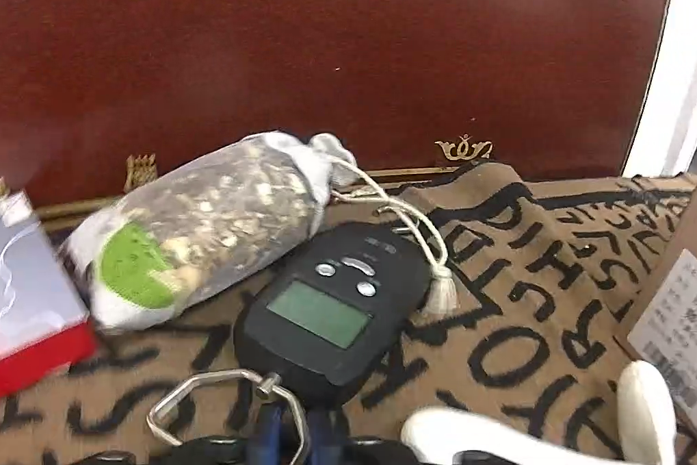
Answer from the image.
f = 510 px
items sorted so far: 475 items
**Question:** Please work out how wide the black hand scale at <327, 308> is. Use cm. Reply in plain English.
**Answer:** roughly 4.6 centimetres

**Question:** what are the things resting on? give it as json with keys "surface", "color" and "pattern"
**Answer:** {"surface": "cloth", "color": "brown", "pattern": "black letters"}

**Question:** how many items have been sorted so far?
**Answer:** 475 items

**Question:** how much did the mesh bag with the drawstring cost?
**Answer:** can't tell from the photo

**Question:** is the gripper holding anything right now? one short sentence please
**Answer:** it doesn't look like it's holding anything, though the bottom edge of the view is cut off.

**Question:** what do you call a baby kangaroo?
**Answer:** a joey

